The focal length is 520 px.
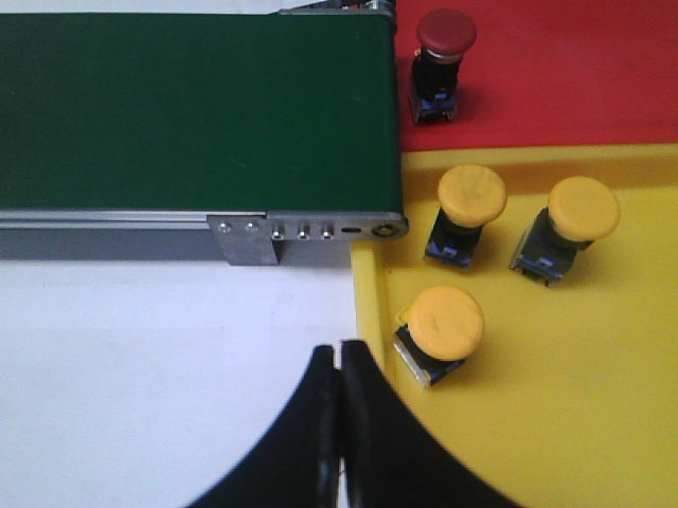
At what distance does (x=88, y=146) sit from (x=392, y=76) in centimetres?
19.0

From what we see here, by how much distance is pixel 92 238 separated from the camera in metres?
0.364

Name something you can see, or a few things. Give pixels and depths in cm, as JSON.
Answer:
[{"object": "yellow tray", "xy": [593, 402], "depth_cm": 31.3}, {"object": "red tray", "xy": [593, 86], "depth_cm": 41.5}]

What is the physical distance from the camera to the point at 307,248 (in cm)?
36.0

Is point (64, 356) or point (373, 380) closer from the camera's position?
point (373, 380)

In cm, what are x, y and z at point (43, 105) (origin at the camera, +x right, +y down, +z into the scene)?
(-17.9, -8.4, 32.2)

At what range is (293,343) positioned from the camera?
1.088 ft

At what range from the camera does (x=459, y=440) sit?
0.306 m

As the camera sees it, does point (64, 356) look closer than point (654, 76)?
Yes

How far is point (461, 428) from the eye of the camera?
12.14 inches

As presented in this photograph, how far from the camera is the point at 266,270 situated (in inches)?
13.91

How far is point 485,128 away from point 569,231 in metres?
0.143

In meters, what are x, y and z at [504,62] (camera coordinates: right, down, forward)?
(0.137, -0.145, 0.425)

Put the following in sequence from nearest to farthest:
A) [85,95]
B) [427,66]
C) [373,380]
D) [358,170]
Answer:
[373,380], [358,170], [85,95], [427,66]

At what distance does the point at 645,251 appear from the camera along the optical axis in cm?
35.5

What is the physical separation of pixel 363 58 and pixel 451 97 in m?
0.078

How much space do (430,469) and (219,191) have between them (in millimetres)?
250

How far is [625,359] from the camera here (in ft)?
1.063
